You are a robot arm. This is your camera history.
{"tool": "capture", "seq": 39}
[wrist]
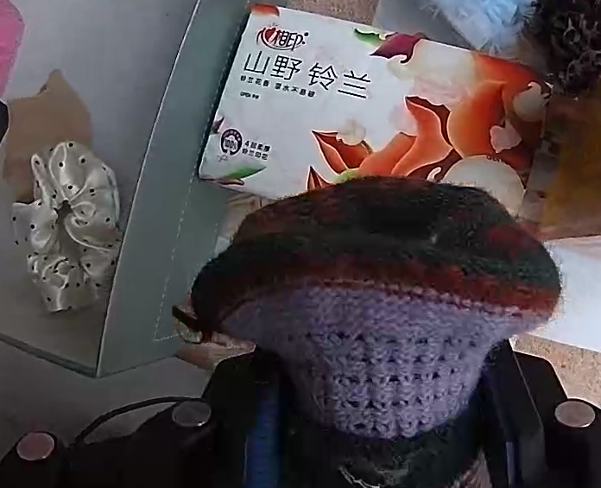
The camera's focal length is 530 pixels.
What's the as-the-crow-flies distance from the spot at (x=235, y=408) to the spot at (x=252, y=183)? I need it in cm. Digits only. 17.0
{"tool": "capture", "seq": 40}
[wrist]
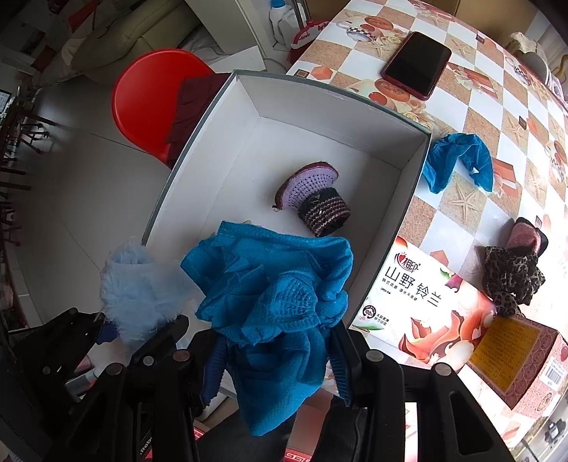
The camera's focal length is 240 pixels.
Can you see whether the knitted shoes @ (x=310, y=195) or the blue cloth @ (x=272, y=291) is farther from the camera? knitted shoes
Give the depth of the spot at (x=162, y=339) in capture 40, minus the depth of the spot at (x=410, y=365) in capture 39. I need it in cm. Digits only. 4.0
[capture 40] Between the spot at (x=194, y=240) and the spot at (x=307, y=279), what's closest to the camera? spot at (x=307, y=279)
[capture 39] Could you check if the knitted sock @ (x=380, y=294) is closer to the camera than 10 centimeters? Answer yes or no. Yes
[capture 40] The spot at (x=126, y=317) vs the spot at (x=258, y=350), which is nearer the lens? spot at (x=258, y=350)
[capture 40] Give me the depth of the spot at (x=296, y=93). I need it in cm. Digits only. 21.1
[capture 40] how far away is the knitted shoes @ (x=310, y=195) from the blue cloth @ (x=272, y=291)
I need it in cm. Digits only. 15.2
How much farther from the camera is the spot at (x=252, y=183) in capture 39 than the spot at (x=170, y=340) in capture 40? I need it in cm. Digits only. 12.2
